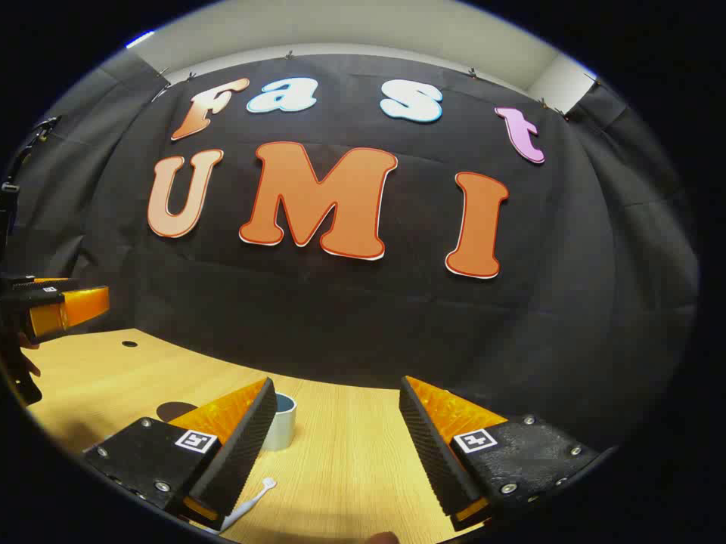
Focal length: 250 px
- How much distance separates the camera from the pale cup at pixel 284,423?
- about 312mm
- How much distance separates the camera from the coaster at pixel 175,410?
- about 309mm
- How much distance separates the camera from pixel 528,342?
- about 652mm
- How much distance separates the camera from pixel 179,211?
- about 551mm
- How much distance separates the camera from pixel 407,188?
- about 590mm
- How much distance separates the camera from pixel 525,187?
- about 627mm
